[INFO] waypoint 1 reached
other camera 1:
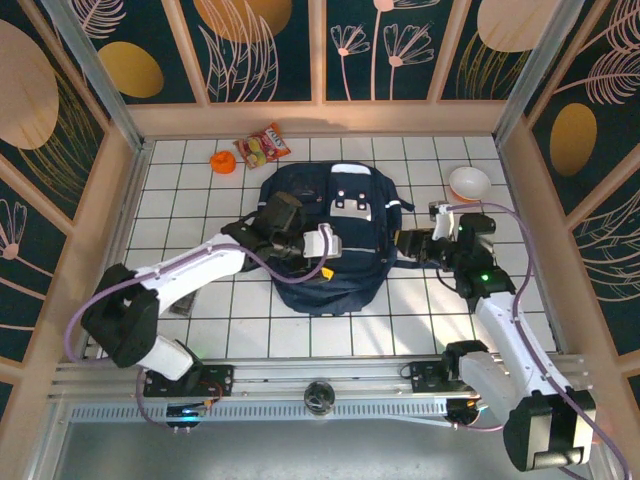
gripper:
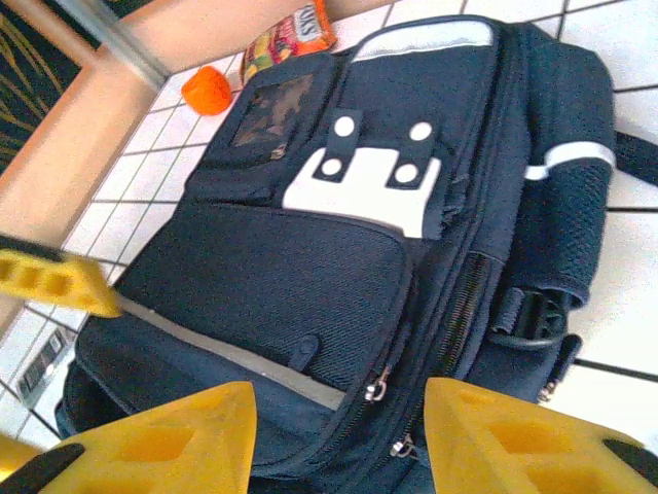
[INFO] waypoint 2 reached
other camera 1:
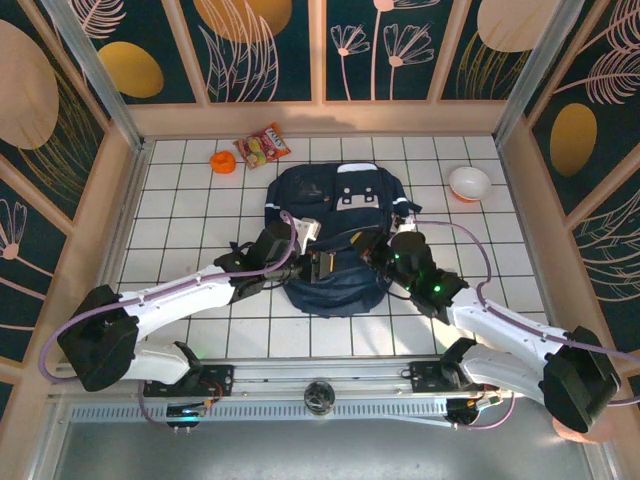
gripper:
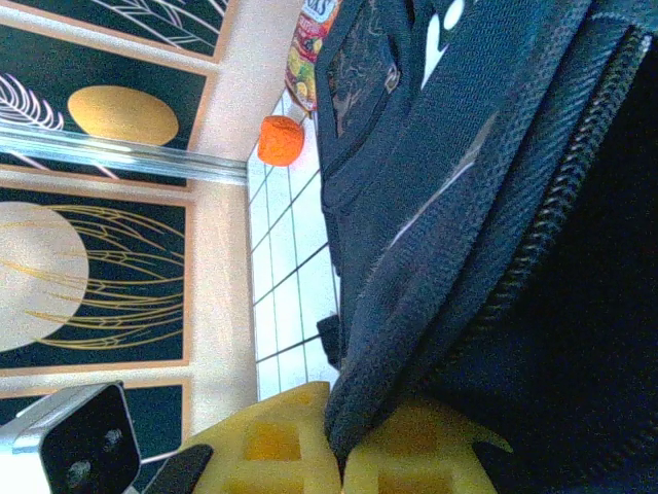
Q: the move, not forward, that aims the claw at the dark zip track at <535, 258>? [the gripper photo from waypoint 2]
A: 2.7 centimetres right, 4.6 centimetres up
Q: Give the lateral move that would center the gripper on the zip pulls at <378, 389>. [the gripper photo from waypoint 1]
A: 2.1 centimetres right
